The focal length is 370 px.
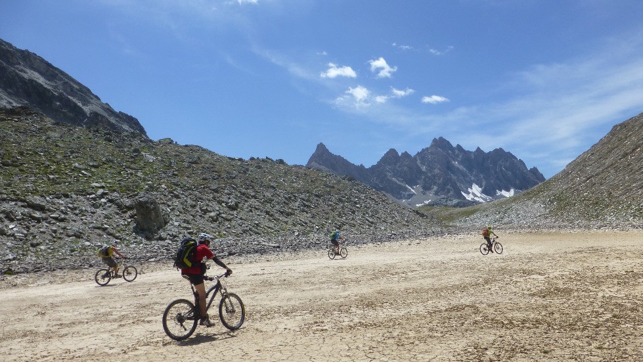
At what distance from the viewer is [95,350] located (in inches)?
434

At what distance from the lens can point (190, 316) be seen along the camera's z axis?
37.9ft

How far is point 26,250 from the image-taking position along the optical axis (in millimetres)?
31135

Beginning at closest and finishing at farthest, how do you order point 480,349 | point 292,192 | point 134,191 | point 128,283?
point 480,349 < point 128,283 < point 134,191 < point 292,192

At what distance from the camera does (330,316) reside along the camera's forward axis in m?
13.6

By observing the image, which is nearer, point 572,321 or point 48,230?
point 572,321

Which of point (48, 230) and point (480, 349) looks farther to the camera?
point (48, 230)

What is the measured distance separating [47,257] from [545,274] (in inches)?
1441

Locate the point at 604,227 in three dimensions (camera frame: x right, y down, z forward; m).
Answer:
(43.47, 7.18, 56.05)

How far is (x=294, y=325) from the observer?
41.3ft

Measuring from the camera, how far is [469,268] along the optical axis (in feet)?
79.5

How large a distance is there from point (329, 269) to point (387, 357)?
17788 millimetres

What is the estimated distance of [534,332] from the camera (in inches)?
415

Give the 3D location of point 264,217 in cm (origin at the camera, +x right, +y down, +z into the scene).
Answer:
(-920, 583, 5946)

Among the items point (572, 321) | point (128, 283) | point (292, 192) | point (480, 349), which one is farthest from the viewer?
point (292, 192)

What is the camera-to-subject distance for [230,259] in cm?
3352

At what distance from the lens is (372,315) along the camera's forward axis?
44.1 ft

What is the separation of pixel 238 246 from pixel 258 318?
28709 millimetres

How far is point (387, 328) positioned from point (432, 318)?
1.98m

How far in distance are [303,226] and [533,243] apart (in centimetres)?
3413

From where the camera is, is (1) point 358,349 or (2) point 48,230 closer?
(1) point 358,349

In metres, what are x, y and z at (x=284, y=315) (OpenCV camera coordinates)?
(-1.41, 5.14, 14.15)

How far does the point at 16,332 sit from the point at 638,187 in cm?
10095
